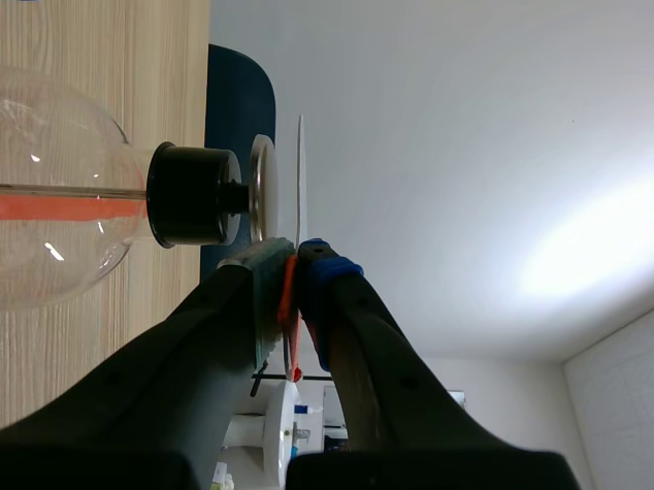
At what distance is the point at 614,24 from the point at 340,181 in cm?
80.1

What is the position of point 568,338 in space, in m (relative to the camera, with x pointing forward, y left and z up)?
(2.234, -1.364, -0.530)

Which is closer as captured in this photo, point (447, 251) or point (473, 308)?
point (447, 251)

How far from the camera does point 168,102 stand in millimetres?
420

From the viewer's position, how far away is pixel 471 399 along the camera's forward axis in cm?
245.3

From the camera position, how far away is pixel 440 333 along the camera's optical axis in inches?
88.74

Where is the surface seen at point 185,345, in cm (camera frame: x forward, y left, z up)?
(7.4, 2.6, -1.8)

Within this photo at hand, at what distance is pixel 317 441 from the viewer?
233.8 centimetres

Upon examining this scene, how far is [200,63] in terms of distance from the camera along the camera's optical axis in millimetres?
514

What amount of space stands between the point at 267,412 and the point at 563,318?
63.01 inches

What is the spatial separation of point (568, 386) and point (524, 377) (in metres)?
0.267

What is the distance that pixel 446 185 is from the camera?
1.311m

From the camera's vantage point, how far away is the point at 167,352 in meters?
0.071

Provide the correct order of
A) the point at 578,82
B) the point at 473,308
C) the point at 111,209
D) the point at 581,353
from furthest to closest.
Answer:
the point at 581,353, the point at 473,308, the point at 578,82, the point at 111,209

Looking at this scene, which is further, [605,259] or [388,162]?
[605,259]

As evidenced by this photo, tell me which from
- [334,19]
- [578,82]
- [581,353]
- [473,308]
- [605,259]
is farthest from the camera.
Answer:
[581,353]

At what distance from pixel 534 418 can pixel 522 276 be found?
3.928 feet

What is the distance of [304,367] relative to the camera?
252.6cm

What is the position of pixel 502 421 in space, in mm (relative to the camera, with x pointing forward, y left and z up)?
(2390, -1056, -1060)

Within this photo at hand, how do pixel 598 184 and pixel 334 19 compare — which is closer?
pixel 334 19

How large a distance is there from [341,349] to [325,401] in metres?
2.618

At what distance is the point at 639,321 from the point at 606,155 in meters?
1.255

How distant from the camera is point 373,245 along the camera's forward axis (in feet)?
5.228
